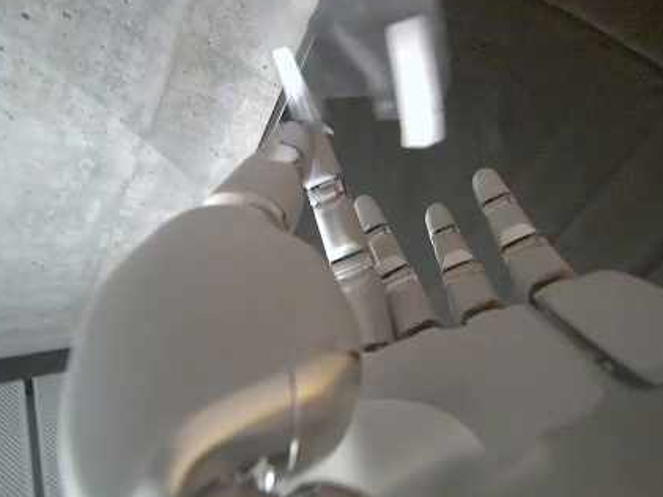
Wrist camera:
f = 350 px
Distance of point 19,27 from the lens, in cm? Digits only. Answer: 70.2
Distance of point 496,384 from the lens, in cm? Digits only. Answer: 5.8
Distance of point 148,77 from the lens, in cm? Digits only. Answer: 83.8
Distance of point 35,260 from the lens, in cm? Digits only. Answer: 102.4
Distance of point 567,162 from the lens, in cm? Digits only. Answer: 40.2
Distance of point 262,107 from the lens, in cm? Digits only. Answer: 99.4
Judging from the image, how far is point 596,128 from point 19,27, in cm? Digits only. Answer: 94.6
